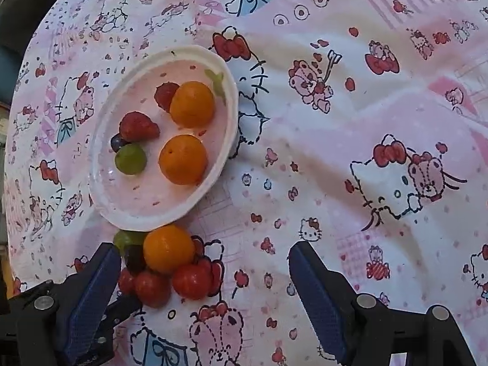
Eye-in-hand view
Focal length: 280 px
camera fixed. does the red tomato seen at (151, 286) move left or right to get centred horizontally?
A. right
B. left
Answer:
A
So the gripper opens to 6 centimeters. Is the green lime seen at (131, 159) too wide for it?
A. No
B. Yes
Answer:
A
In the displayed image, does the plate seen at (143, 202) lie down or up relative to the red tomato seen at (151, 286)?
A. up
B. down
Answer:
A
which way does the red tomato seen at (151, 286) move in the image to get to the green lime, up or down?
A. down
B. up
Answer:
B
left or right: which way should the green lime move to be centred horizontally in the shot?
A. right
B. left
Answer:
A
